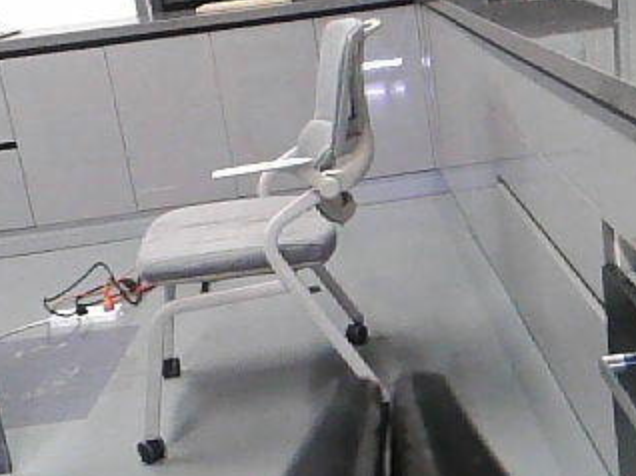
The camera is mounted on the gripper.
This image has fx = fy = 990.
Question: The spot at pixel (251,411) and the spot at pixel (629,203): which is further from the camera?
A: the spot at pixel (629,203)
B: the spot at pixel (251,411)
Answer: B

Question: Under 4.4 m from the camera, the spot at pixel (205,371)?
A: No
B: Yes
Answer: B

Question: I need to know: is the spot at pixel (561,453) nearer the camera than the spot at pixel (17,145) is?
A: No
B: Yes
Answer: B

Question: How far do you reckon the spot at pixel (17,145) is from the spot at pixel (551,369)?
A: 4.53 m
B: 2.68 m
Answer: B

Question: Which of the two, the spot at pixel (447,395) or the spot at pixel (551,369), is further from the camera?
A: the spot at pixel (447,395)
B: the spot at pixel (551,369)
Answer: B

